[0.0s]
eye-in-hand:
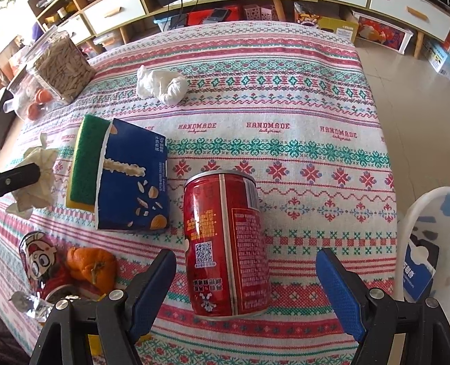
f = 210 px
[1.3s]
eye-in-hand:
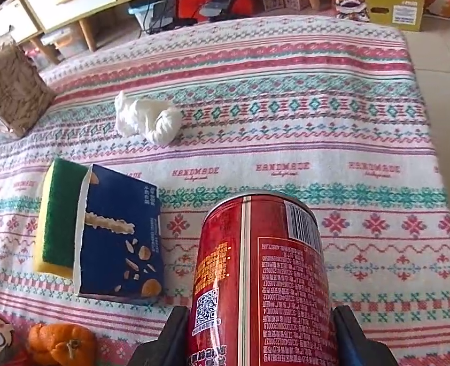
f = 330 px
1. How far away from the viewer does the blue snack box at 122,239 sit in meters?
Approximately 0.198 m.
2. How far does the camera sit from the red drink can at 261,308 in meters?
Approximately 0.086 m.
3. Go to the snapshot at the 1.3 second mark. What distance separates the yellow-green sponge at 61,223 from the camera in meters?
Approximately 0.200 m.
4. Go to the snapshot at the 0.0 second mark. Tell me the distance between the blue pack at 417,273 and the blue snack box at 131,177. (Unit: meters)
Approximately 0.341 m.
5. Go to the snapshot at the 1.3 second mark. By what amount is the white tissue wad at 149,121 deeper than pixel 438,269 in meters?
Approximately 0.103 m.
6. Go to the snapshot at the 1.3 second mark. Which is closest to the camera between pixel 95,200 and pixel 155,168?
Pixel 95,200.
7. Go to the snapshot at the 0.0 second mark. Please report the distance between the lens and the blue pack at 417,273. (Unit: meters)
Approximately 0.170 m.
